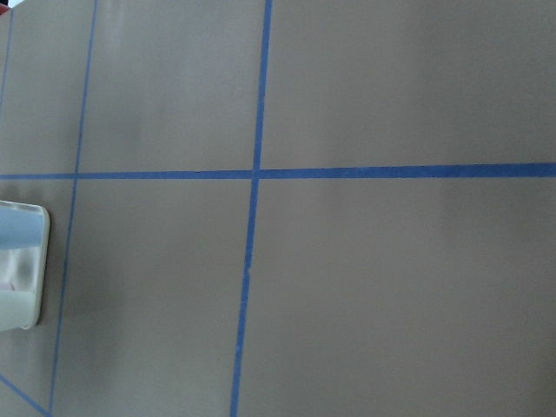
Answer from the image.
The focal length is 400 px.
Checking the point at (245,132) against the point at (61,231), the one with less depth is the point at (245,132).
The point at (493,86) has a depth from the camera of 29.9 cm.
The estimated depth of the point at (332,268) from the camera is 36.5 cm.
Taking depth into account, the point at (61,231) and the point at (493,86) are 67.3 cm apart.
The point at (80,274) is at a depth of 63.5 cm.
